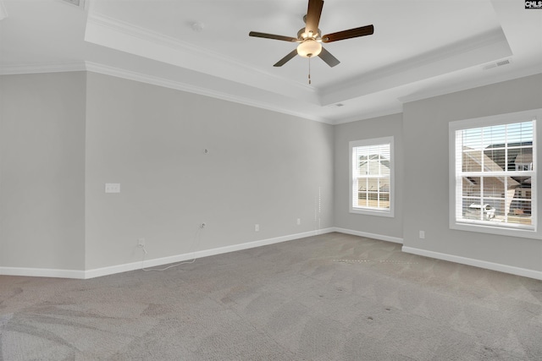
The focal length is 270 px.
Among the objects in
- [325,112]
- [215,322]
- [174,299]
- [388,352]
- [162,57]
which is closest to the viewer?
[388,352]

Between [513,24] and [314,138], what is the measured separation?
3.94 metres

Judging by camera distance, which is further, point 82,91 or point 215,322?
point 82,91

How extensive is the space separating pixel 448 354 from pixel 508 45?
345cm

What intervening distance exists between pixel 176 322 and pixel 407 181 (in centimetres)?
430

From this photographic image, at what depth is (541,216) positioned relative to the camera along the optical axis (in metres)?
3.49

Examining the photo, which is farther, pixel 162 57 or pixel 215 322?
pixel 162 57

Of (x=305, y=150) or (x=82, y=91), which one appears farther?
(x=305, y=150)

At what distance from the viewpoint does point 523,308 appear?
2.74 metres

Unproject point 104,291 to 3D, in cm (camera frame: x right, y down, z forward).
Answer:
(-190, 127, 310)

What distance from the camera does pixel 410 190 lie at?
483 cm

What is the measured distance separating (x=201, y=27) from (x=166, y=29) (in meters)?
0.43

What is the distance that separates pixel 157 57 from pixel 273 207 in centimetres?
330

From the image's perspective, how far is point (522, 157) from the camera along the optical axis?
3.70 metres

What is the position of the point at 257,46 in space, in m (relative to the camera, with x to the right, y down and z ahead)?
(-0.18, -1.77, 3.56)

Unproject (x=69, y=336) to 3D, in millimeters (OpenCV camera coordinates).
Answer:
(-1660, 1281, 2227)

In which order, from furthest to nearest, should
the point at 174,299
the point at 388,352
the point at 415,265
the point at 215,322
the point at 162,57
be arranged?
the point at 415,265, the point at 162,57, the point at 174,299, the point at 215,322, the point at 388,352

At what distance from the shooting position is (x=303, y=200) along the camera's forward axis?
19.8ft

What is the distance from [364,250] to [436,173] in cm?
180

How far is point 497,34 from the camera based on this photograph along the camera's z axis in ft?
10.5

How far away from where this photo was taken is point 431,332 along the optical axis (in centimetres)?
230

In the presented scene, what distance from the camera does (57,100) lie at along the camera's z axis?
358 cm

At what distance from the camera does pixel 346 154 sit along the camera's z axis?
6508 millimetres
